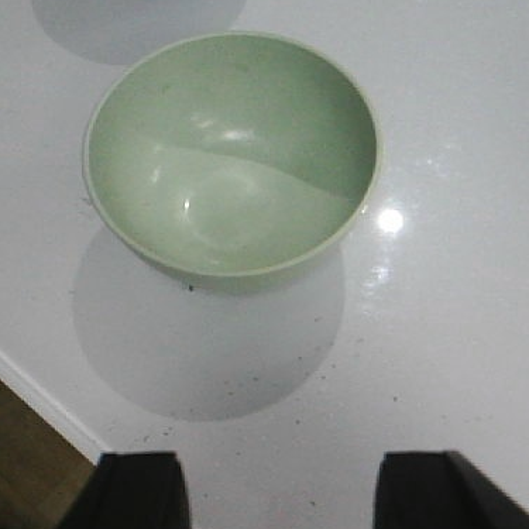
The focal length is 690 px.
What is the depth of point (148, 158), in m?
0.343
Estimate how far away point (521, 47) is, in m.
0.418
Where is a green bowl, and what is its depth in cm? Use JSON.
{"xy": [230, 150], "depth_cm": 36.2}
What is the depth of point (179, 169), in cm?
35.4
